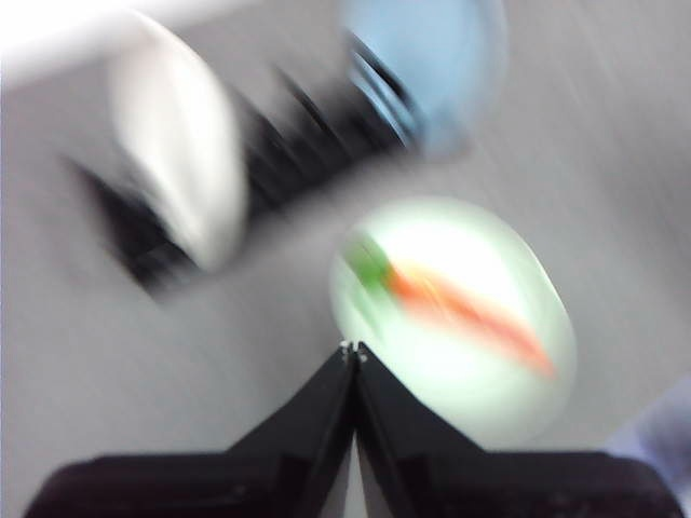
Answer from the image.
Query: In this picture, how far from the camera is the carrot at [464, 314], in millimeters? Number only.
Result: 476
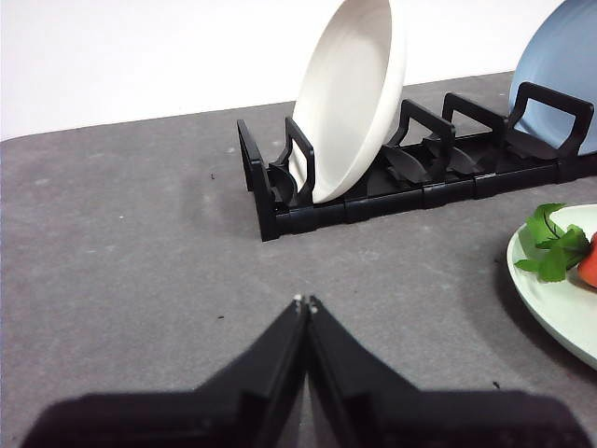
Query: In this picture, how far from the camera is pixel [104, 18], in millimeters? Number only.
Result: 625
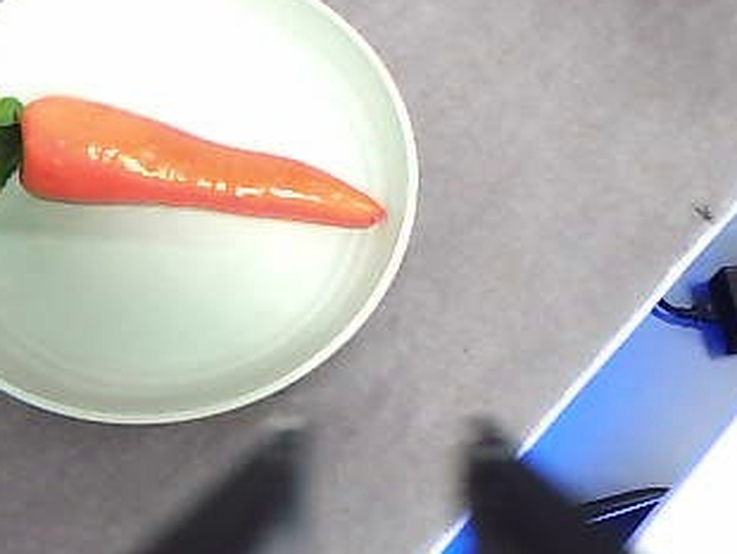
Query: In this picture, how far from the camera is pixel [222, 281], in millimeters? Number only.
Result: 422
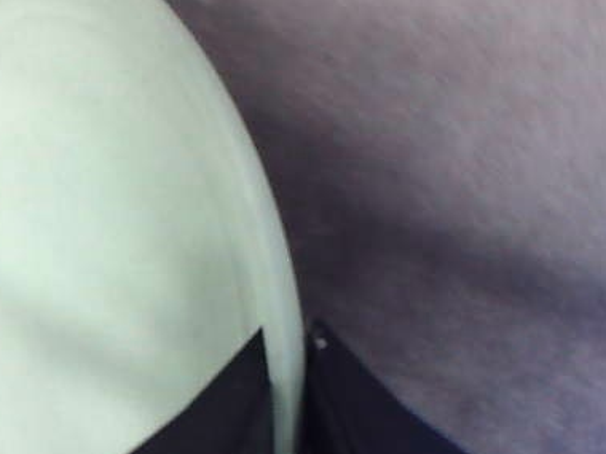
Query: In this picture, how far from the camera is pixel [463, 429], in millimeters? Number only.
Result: 205
